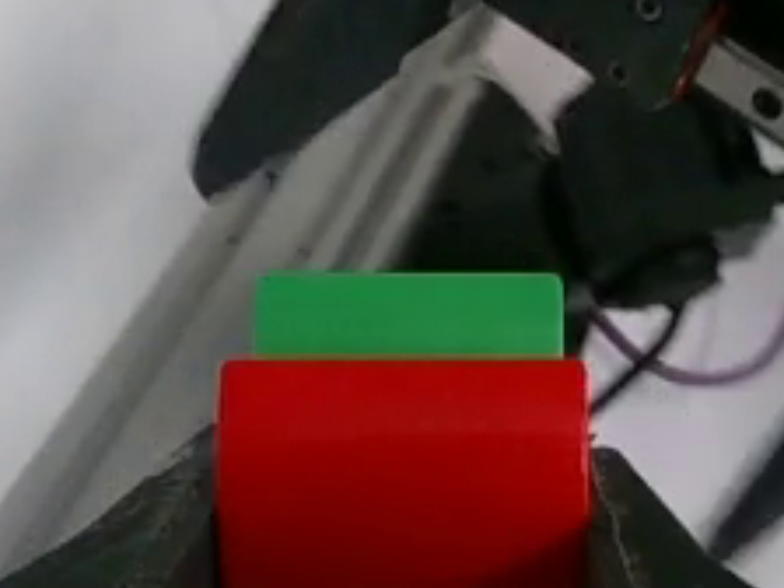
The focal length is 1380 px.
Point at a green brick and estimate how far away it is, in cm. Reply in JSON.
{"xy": [306, 313], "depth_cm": 14.2}
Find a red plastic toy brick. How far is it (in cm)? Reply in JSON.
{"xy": [400, 498], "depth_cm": 12.1}
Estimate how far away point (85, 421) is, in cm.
44.2
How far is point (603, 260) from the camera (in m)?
0.505
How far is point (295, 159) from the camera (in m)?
0.578
